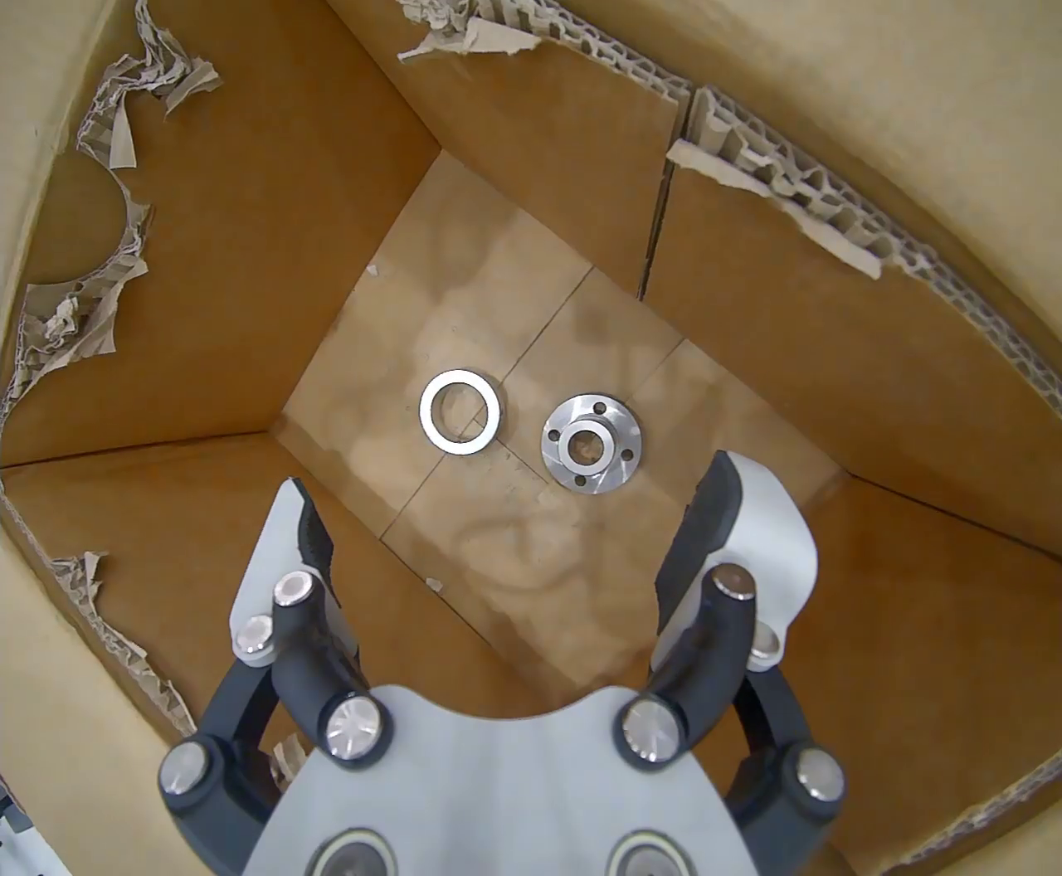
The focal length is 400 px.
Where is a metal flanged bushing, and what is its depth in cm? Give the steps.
Position in the image: (591, 439)
Opposite edges: (541, 444), (640, 444)
Size in the image = 640 - 541 = 99 px
Actual size ≈ 5.6 cm
Depth = focal length * actual size / size in the image = 400 * 5.6 / 99 = 22.6 cm
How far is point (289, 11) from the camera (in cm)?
12.4
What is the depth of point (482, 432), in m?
0.24
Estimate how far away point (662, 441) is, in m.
0.22
